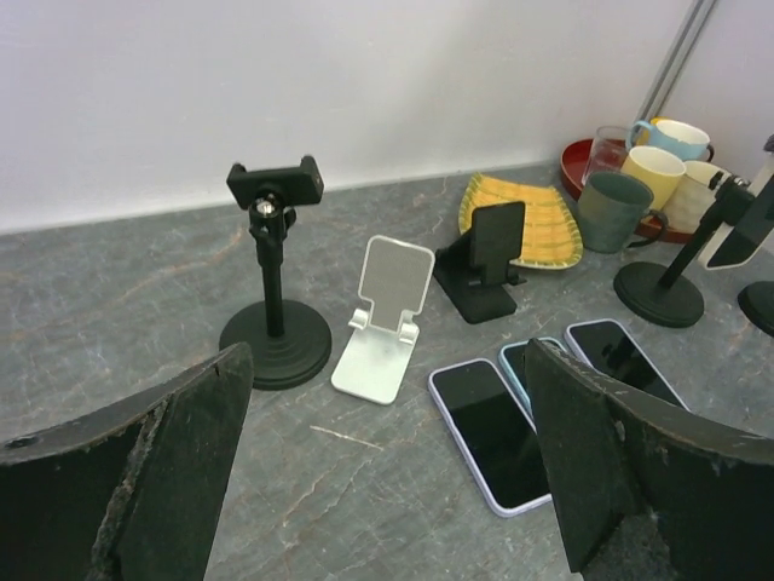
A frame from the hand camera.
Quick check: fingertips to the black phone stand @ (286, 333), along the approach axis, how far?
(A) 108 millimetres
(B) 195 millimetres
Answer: (B) 195 millimetres
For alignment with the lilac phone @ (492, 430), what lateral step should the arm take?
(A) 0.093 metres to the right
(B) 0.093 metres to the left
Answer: (A) 0.093 metres to the right
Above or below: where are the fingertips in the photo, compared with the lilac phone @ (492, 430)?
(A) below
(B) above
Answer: (B) above
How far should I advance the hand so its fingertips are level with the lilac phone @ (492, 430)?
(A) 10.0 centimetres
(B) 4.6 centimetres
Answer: (A) 10.0 centimetres
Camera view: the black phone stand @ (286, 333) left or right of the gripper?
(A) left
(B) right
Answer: (A) left
